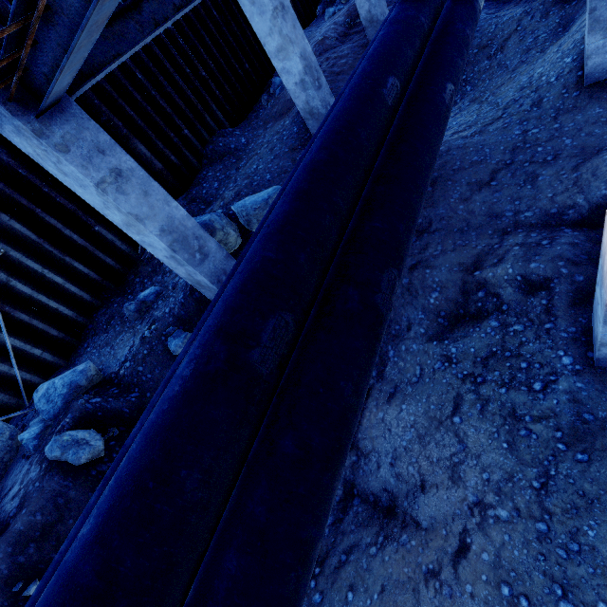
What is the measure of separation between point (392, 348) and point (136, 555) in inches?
145

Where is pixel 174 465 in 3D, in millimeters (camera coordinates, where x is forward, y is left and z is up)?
(1659, 703, -884)

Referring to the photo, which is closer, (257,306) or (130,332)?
(257,306)

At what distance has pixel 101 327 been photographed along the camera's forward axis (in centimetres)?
708

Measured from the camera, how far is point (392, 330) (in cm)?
453

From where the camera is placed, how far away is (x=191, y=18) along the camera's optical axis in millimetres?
9156

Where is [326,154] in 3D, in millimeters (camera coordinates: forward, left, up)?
(2832, -217, 1394)

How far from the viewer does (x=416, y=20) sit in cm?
413

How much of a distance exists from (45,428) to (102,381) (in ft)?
3.36

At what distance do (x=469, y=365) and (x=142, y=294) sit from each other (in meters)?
6.37

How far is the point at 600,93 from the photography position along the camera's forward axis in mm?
4773

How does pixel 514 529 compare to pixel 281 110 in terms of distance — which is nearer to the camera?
pixel 514 529

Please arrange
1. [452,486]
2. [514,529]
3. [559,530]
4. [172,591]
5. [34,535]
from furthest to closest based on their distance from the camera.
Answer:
1. [34,535]
2. [452,486]
3. [514,529]
4. [559,530]
5. [172,591]

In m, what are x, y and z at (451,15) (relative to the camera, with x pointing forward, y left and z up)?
(4.95, -2.42, 4.70)

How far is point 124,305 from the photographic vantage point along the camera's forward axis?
6500mm

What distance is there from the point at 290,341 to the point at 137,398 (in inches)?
172

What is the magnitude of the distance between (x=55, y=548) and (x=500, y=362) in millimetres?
6135

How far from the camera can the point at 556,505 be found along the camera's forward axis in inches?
93.4

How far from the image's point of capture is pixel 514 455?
2.78m

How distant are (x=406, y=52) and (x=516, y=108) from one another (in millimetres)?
3290

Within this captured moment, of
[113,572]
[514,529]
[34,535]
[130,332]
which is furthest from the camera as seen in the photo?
[130,332]

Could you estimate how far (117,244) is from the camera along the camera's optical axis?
7.69 m
